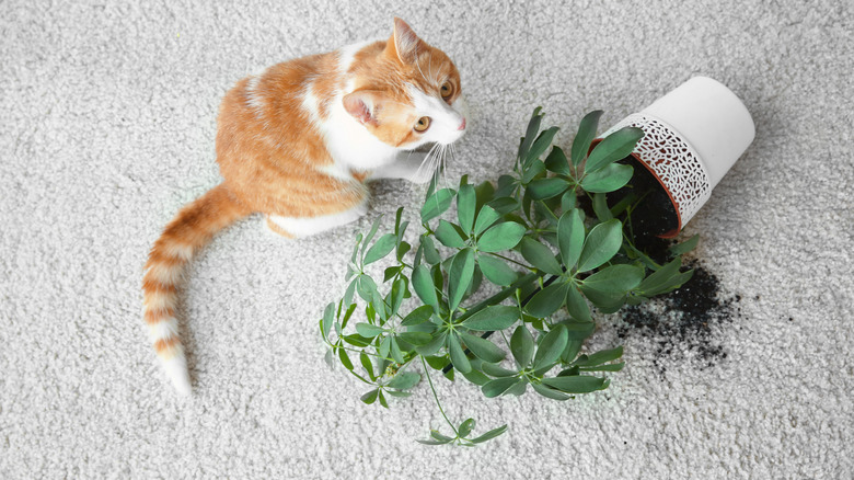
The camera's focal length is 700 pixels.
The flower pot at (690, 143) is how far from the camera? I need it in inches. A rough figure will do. 27 inches
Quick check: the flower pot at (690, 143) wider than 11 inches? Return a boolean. false
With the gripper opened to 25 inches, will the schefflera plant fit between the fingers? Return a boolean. true
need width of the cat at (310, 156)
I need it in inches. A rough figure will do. 7 inches
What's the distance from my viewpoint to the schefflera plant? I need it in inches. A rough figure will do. 25 inches
